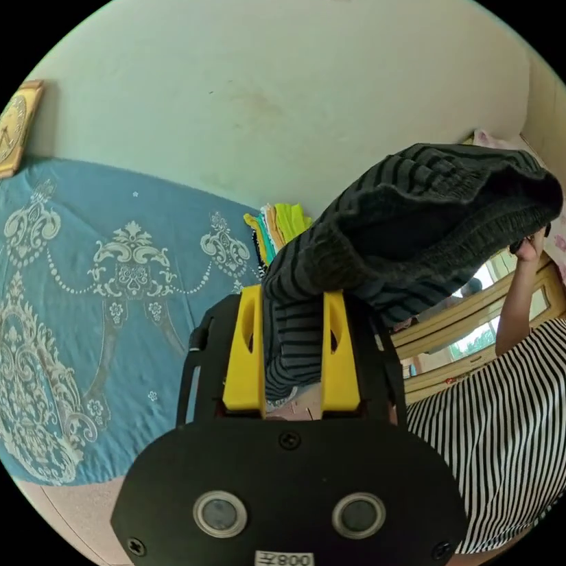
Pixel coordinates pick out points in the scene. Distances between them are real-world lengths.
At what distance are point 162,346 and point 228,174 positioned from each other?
2.820 feet

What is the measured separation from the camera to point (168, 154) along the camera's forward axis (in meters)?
0.675

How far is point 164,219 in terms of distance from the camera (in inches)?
26.75

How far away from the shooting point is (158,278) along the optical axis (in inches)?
22.37

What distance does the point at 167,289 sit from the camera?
57.7 cm

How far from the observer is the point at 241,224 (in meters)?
1.029

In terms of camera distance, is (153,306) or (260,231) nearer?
(153,306)

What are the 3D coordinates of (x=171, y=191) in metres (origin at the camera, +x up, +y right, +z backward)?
(0.431, -0.520, -0.762)

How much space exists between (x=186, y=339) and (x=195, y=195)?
2.342 feet

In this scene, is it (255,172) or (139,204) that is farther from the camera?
(255,172)

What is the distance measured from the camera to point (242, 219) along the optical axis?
1.055 m

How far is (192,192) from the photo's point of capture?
2.823ft

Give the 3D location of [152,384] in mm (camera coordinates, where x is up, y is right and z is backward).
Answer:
(-267, -356, -409)

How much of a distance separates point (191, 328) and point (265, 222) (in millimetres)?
649

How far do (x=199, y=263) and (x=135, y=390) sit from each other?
496mm

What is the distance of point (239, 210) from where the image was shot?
1.077m

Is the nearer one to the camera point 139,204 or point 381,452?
point 381,452

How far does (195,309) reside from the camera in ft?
2.029

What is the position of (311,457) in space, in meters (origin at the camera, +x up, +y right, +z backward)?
(-0.048, 0.008, -0.040)

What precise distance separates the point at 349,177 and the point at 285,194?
18.18 inches

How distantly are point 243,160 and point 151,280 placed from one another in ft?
2.361

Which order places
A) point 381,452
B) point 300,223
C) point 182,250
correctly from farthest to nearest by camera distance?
point 300,223
point 182,250
point 381,452

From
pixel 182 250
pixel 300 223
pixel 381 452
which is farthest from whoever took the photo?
pixel 300 223
